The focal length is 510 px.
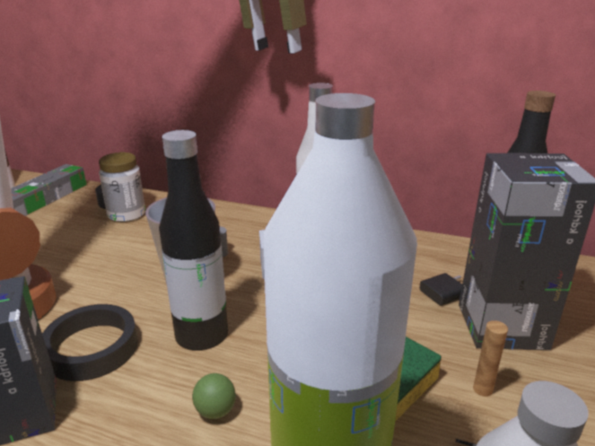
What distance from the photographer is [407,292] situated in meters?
0.288

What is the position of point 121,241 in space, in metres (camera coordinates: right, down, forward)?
(-0.262, 0.028, 0.753)

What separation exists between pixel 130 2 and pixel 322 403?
102.3 cm

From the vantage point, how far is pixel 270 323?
305 mm

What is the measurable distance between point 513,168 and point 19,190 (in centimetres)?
74.6

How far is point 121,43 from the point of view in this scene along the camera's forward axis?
43.93 inches

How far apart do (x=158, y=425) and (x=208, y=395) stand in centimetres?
5.9

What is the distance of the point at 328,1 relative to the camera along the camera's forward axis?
939 mm

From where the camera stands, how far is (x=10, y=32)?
1.199 meters

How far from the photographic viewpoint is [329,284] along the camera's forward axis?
10.24 inches

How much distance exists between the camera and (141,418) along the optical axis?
46.6 centimetres

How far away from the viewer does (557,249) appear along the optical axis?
19.34 inches

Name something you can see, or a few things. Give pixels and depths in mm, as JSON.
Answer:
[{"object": "cylinder", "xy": [490, 357], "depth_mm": 470}, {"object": "bottle", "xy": [191, 249], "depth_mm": 488}]

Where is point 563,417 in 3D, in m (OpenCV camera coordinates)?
(0.129, 0.095, 0.252)

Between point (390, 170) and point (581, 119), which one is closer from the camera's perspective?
point (581, 119)

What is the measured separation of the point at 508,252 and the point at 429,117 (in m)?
0.534
